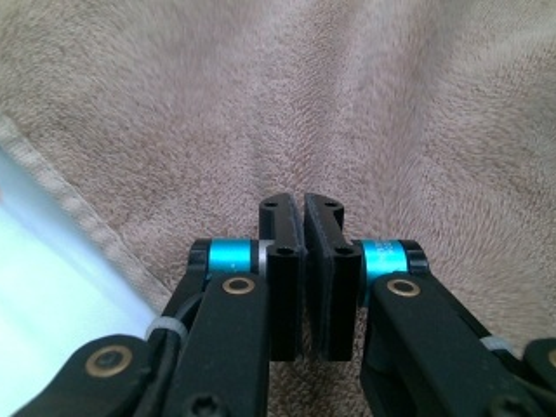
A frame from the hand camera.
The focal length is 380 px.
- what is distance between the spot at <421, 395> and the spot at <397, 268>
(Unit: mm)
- 30 mm
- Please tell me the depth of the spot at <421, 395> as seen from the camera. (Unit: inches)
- 2.2 in
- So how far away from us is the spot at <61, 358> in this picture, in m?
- 0.097 m
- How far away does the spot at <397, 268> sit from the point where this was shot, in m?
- 0.081 m
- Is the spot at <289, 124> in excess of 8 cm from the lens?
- yes
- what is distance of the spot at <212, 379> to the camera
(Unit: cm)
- 5.1 cm
